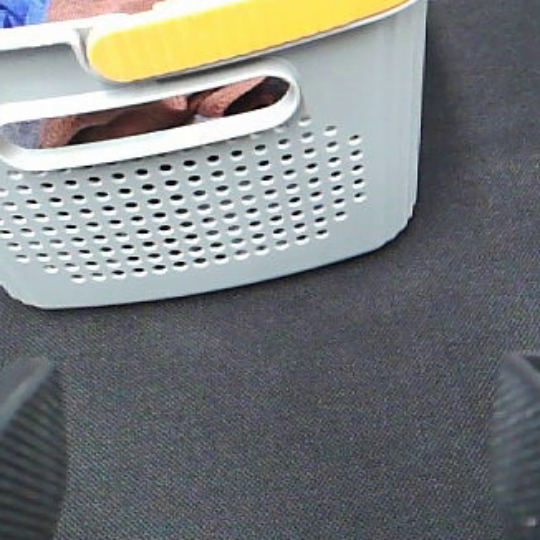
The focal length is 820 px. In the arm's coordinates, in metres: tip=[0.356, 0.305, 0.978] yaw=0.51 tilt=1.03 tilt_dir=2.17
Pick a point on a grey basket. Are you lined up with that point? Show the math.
Grey basket: at (214, 188)
Where the gripper would land if lowered vertically: below the picture
Error right in the picture ≈ -0.048 m
Error up in the picture ≈ 0.179 m
Picture right, in the arm's axes = (cos(yaw), sin(yaw)) = (cos(0.51), sin(0.51)) = (0.873, 0.488)
Picture up, in the arm's axes = (-sin(yaw), cos(yaw)) = (-0.488, 0.873)
Move = error right * picture right + error up * picture up = -0.048 * (0.873, 0.488) + 0.179 * (-0.488, 0.873) = (-0.129, 0.133) m
Goal = tip + move = (0.356, 0.305) + (-0.129, 0.133) = (0.227, 0.438) m
Distance to move = sqrt((-0.129)^2 + 0.133^2) = 0.185 m
Lined up (within 0.02 m)? 0.185 >= 0.02, so no
